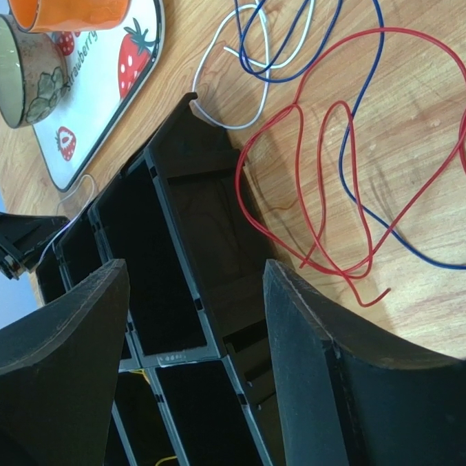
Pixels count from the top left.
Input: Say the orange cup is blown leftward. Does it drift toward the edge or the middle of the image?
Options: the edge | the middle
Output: the edge
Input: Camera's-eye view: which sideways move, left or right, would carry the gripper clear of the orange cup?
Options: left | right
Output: right
